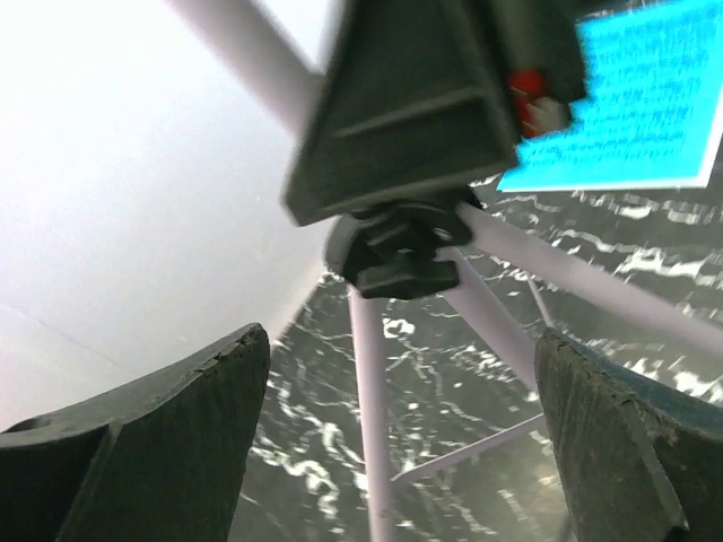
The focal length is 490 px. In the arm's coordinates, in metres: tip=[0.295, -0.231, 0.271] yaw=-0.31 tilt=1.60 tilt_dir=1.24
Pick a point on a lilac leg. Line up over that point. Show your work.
Lilac leg: pixel (376, 446)
Going straight down, the gripper lands at: (617, 530)
Gap right in the image ≈ -0.069 m
Gap up in the image ≈ 0.010 m
Image right, in the arm's axes = (cos(yaw), sin(yaw)) = (cos(-0.31), sin(-0.31)) = (0.952, -0.305)
Image up, in the arm's axes = (-sin(yaw), cos(yaw)) = (0.305, 0.952)
Move = gap right · image right + gap up · image up = -0.069 · (0.952, -0.305) + 0.010 · (0.305, 0.952) = (-0.063, 0.031) m
New position = tip + move = (0.295, -0.231) + (-0.063, 0.031) = (0.232, -0.200) m
Distance to move = √((-0.063)² + 0.031²) = 0.070 m
Already lined up (within 0.02 m)? 0.070 ≥ 0.02, so no
